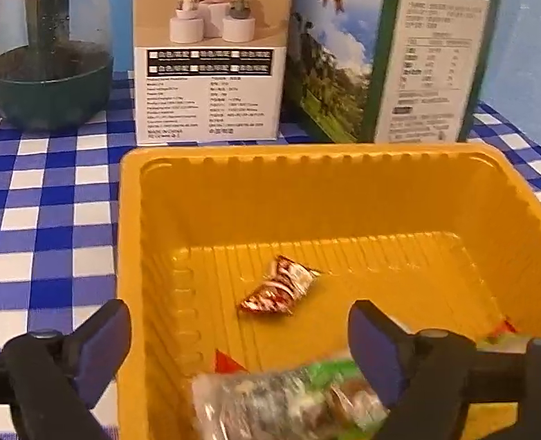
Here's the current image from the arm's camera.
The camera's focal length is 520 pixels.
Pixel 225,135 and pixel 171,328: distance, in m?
0.239

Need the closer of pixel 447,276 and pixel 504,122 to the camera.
pixel 447,276

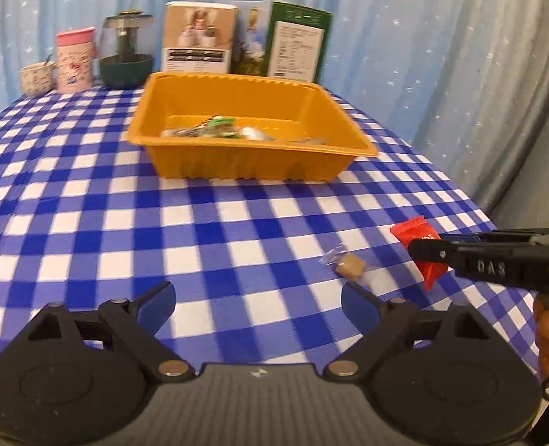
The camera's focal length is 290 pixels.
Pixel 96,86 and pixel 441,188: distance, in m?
0.718

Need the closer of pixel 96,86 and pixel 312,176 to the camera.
pixel 312,176

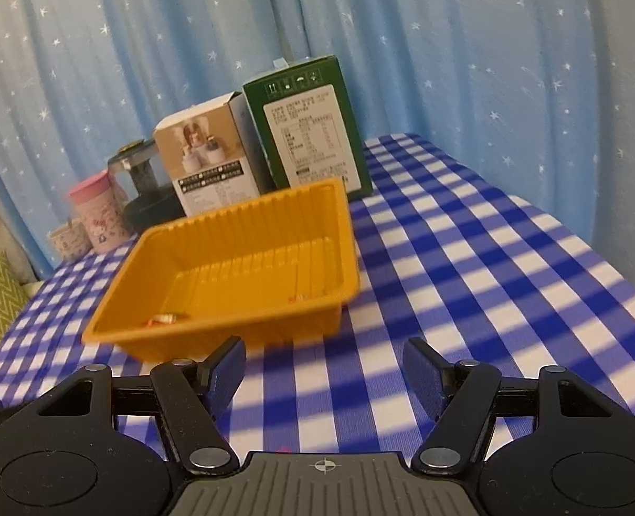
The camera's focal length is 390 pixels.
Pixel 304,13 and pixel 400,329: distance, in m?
0.681

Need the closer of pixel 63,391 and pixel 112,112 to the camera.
pixel 63,391

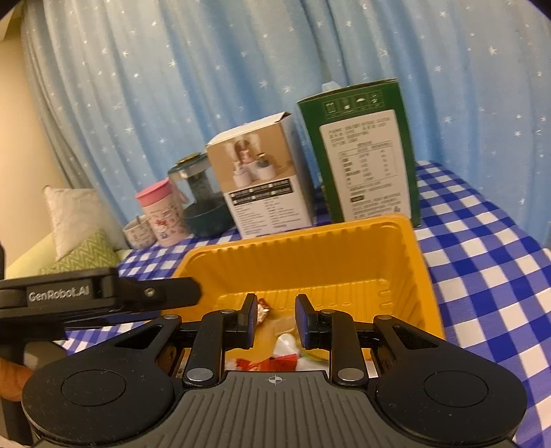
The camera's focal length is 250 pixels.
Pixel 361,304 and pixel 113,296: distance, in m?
0.229

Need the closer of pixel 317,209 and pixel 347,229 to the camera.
pixel 347,229

